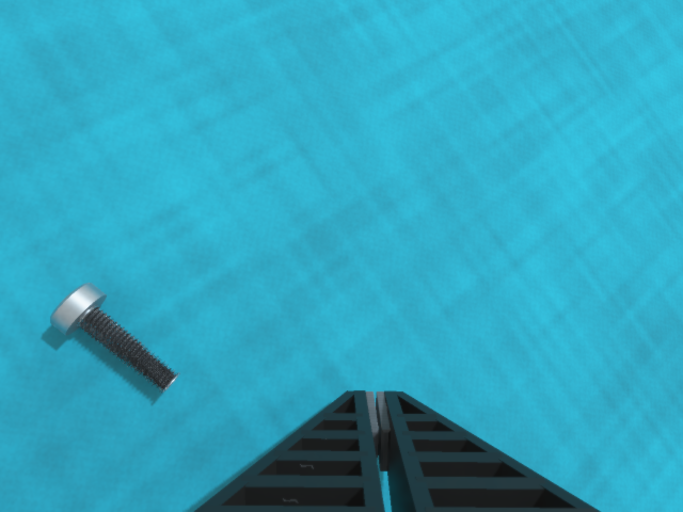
Operator: Is it an upward or downward move in the gripper's image to point at the bolt? Answer in a sentence.
Robot: It has to go up to point at the bolt.
Operator: Is it an upward or downward move in the gripper's image to point at the surface at (227, 53)? Answer in a sentence.
Robot: It has to go up to point at the surface at (227, 53).
Operator: Is it an upward or downward move in the gripper's image to point at the surface at (219, 139)? Answer in a sentence.
Robot: It has to go up to point at the surface at (219, 139).
Operator: How far should the hand move laterally to line up with the bolt, in inches? Answer in a sentence.
Robot: My estimate is 2.3 inches to the left.
Operator: Give me the side offset to the surface at (227, 53), measured from the fingertips. Measure in inches. Tell me briefly.
Robot: About 1.5 inches to the left.
Operator: aim check on the surface at (491, 381), tolerance 0.6 inches
(Y/N)
Robot: N
Operator: Left or right of the gripper: the surface at (219, 139)? Tell me briefly.
Robot: Left, that's it.
